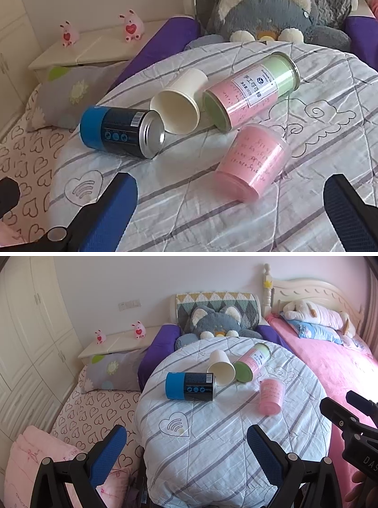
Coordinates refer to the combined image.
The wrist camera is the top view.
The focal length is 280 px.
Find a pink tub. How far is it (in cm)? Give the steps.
Pixel: (252, 161)
Edges: (227, 150), (275, 180)
Apparent span = sqrt((275 - 227)^2 + (180 - 150)^2) = 57 px
Real span: about 6.1 cm
Distance from the camera = focal length * real span / apparent span = 280 * 6.1 / 57 = 30.0 cm
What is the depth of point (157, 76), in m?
0.542
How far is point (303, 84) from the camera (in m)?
0.453
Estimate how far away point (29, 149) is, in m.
1.092
